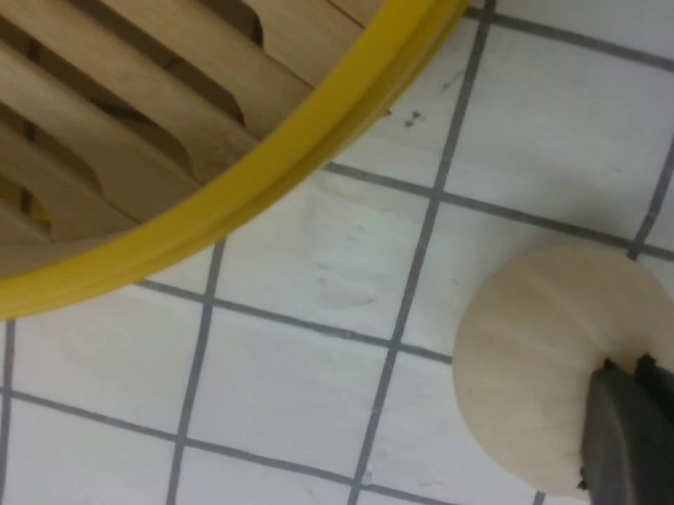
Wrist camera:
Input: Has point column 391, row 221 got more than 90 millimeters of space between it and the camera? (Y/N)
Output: Y
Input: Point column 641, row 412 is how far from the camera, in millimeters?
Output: Maybe 91 millimeters.
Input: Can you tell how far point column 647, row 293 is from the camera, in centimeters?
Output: Around 12.6 centimeters.
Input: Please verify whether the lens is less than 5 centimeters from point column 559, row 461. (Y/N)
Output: N
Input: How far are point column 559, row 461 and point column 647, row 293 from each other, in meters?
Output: Roughly 0.038 meters in a straight line.
